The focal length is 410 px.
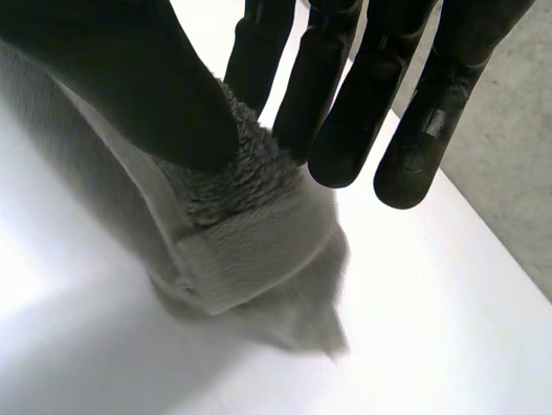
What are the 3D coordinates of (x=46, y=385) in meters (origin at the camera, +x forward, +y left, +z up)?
(0.194, 0.108, -0.083)

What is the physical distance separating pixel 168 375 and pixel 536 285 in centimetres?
60.6

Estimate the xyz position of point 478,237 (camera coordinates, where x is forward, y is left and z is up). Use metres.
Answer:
(0.598, -0.293, -0.043)

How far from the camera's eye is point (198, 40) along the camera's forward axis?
1.677 feet

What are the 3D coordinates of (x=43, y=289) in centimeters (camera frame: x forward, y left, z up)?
(21.5, 12.2, -4.3)

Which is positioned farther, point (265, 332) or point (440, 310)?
point (440, 310)

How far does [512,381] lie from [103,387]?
417 mm

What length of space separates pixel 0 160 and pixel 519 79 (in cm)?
61.8

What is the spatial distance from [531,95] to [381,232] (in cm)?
31.9

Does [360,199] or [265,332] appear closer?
[265,332]

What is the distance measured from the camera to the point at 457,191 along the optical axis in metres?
0.65

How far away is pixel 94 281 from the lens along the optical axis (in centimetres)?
23.1

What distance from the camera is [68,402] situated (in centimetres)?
19.5

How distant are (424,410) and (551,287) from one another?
41.2cm

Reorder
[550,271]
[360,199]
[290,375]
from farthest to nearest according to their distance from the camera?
[550,271]
[360,199]
[290,375]

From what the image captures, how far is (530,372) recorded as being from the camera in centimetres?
47.0

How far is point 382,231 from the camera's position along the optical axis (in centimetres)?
45.5

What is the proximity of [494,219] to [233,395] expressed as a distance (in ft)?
1.78

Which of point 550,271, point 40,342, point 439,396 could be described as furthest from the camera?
point 550,271

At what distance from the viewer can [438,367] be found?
14.68 inches

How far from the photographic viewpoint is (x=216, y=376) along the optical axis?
0.24m

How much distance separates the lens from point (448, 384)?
0.37 meters
